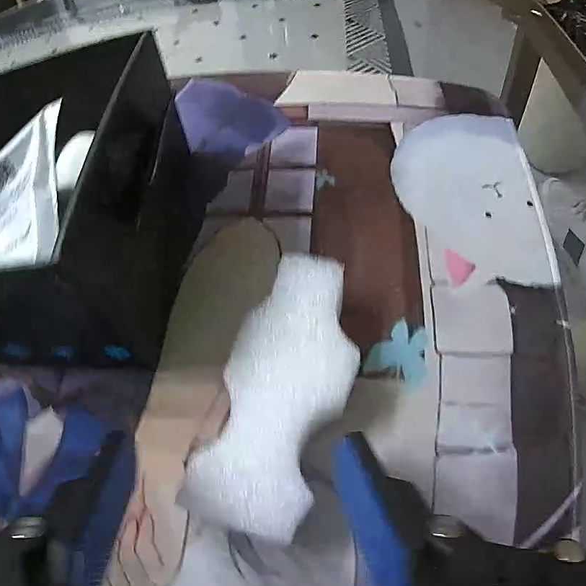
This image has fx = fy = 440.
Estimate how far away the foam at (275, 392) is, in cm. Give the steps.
True size ≈ 4.3 cm
Edge pixels: (223, 373), (338, 416)
Size in the image = √((338 − 223)² + (416 − 373)²) = 123 px
Depth = focal length × true size / size in the image = 440 × 4.3 / 123 = 15.4 cm
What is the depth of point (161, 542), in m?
0.138
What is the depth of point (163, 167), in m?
0.162
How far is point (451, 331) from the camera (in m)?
0.153
